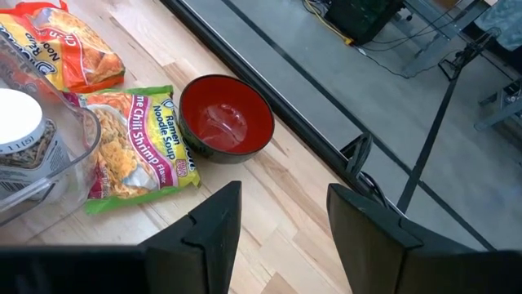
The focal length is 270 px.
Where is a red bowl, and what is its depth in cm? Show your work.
Location: (226, 119)
Endpoints: (179, 118), (273, 118)
Apparent size = 273 − 179 = 94 px
Real size ≈ 11.6 cm
Distance = focal length × real size ÷ apparent size = 270 × 11.6 ÷ 94 = 33.3 cm
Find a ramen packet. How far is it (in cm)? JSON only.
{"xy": [134, 143], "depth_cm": 27.8}
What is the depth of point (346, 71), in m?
2.337
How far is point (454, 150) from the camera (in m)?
2.387
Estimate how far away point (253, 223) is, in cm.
32.8
